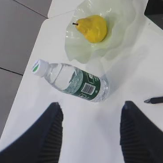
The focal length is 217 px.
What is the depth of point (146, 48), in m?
0.464
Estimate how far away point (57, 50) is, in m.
0.761
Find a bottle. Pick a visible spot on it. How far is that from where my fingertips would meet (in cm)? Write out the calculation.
Where the fingertips would meet: pixel (89, 107), depth ≈ 12.1 cm
Bottle: pixel (75, 81), depth ≈ 44.1 cm
Forward = object depth - fingertip depth = 44.1 - 12.1 = 32.0 cm
Right of the fingertips ≈ -3.2 cm
Down from the fingertips ≈ 1.4 cm
Total distance = sqrt(forward^2 + right^2 + down^2) = sqrt(32.0^2 + (-3.2)^2 + 1.4^2) = 32.2 cm
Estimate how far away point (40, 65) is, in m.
0.405
